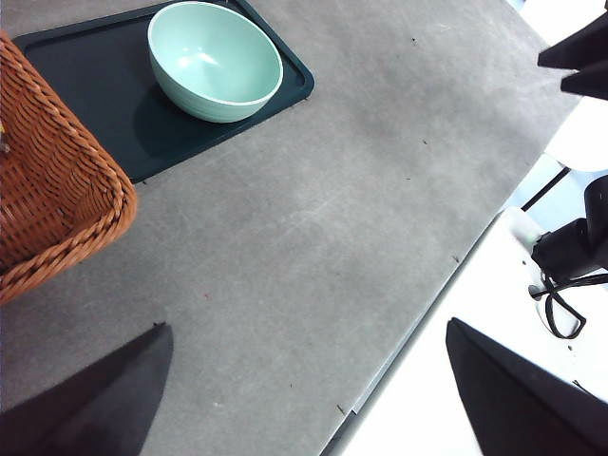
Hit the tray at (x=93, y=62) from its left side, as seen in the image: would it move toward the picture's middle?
yes
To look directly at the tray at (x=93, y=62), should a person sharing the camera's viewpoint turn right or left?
left
